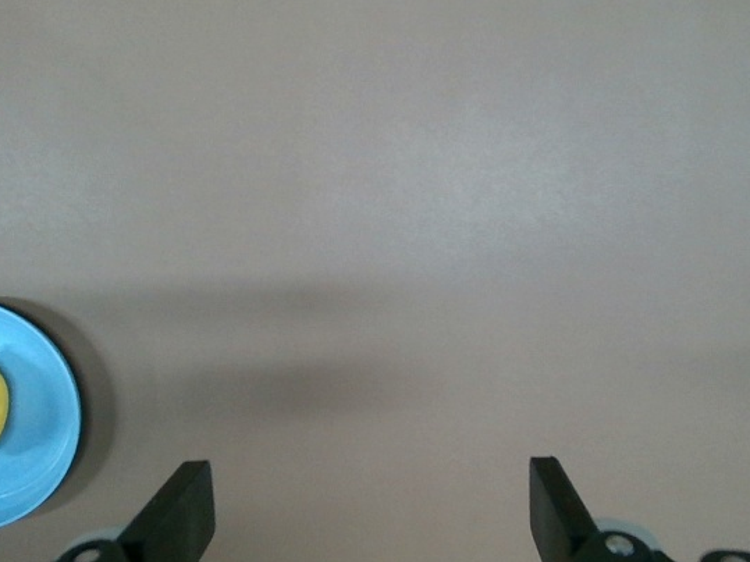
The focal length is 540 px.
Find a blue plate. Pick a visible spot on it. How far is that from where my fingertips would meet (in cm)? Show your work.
Where the fingertips would meet: pixel (372, 465), depth ≈ 16.4 cm
Blue plate: pixel (4, 483), depth ≈ 46.4 cm
Forward = object depth - fingertip depth = 46.4 - 16.4 = 30.0 cm
Right of the fingertips ≈ -34.0 cm
Down from the fingertips ≈ 12.7 cm
Total distance = sqrt(forward^2 + right^2 + down^2) = sqrt(30.0^2 + (-34.0)^2 + 12.7^2) = 47.1 cm
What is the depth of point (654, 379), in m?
0.477
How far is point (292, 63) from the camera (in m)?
0.450
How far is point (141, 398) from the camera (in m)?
0.470
